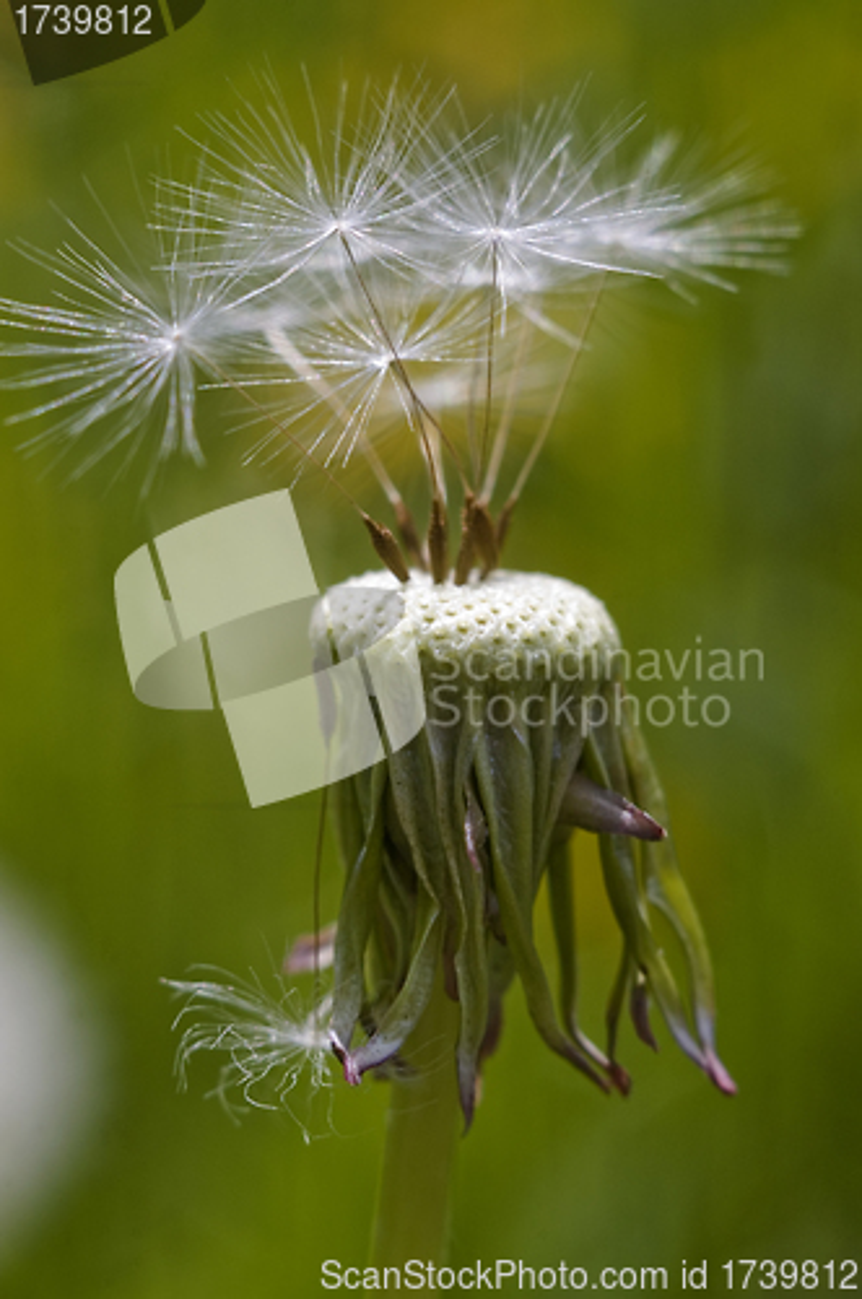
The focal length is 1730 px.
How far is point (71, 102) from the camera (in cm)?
7.2
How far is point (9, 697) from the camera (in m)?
0.071
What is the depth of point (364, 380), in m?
0.057
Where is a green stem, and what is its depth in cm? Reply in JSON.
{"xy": [419, 1144], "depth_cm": 5.5}
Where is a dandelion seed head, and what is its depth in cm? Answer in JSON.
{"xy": [253, 1040], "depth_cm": 5.5}
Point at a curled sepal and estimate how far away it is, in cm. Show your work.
Location: (673, 900)
Opposite edges: (621, 707), (725, 1092)
Apparent size = √((725 - 621)² + (1092 - 707)²) = 399 px
Real size ≈ 1.3 cm
Distance from the camera = focal length × real size / apparent size = 1730 × 1.3 / 399 = 5.6 cm
